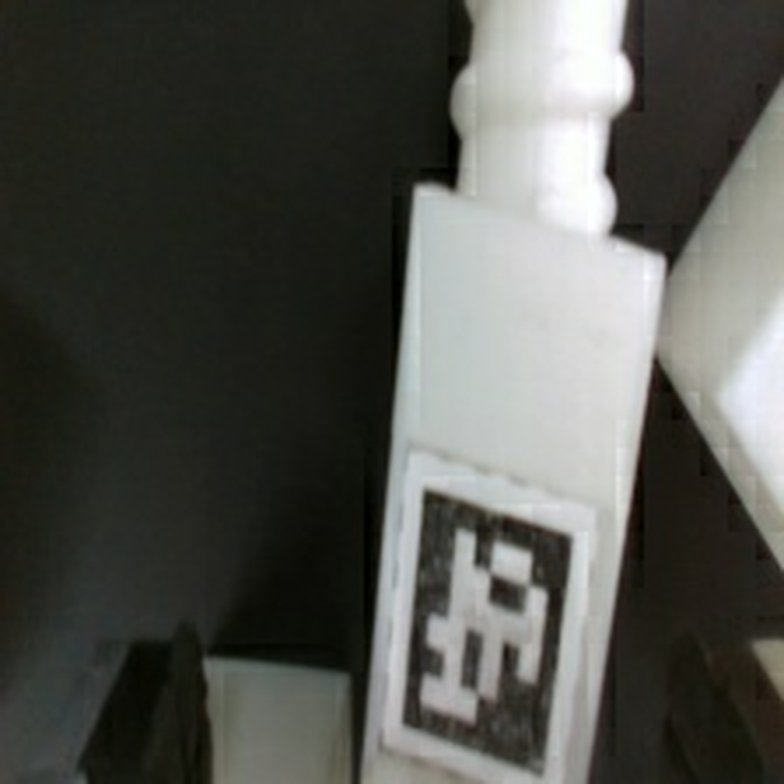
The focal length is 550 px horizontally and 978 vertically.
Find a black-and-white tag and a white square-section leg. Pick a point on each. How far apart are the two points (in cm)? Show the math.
Black-and-white tag: pixel (484, 614), depth ≈ 7.4 cm
White square-section leg: pixel (509, 421), depth ≈ 7.0 cm
Offset across the image ≈ 1.5 cm
Depth offset = 7.4 − 7.0 = 0.4 cm
Total distance = √(offset across the image² + depth offset²) = √(1.5² + 0.4²) = 1.6 cm
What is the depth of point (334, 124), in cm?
9.7
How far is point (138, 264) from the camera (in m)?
0.10
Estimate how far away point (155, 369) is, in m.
0.11
